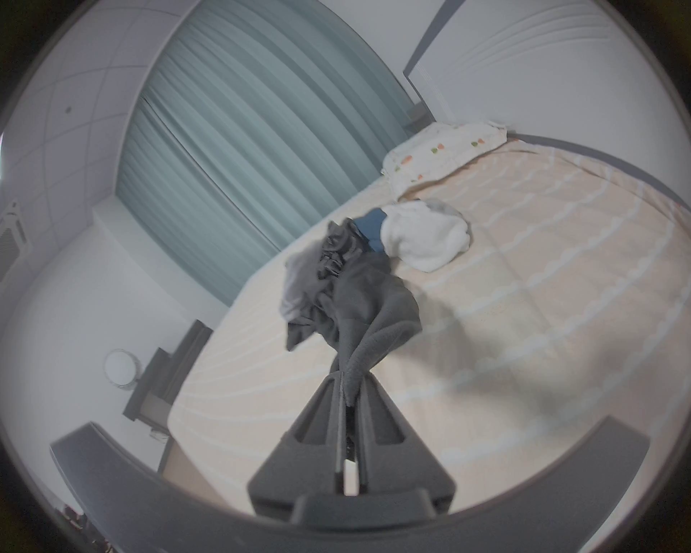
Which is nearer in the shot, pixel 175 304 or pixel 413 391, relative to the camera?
pixel 413 391

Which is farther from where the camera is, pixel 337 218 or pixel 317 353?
pixel 337 218

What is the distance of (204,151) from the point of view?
4.081 ft

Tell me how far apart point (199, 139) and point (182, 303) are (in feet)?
6.925

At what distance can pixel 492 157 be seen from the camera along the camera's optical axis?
1.266 feet

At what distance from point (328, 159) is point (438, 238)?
52.20 inches

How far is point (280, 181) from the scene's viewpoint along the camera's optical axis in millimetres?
1411

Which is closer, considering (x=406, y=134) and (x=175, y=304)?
(x=406, y=134)

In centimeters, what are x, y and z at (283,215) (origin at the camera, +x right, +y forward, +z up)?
(-55.5, 160.8, 55.6)

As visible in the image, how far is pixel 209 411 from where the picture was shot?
0.457 m

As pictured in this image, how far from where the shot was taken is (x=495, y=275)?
21.4 centimetres

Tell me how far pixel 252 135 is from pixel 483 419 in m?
1.864

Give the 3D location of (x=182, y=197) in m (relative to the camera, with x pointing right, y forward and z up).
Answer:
(-1.774, 1.534, 0.862)

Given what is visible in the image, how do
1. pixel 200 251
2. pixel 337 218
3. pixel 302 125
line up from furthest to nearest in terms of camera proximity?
pixel 200 251 → pixel 302 125 → pixel 337 218

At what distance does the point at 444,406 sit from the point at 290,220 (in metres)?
1.722

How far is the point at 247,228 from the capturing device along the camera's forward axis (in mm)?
1723

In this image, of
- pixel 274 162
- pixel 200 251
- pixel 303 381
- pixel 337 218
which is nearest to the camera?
pixel 303 381

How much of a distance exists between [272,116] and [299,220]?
895mm

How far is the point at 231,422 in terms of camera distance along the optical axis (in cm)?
35.9

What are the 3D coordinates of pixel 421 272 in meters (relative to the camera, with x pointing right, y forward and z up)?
(0.138, 0.319, 0.008)

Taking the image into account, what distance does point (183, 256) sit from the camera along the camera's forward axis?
6.932 ft

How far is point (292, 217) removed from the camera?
63.48 inches

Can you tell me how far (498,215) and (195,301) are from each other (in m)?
3.232
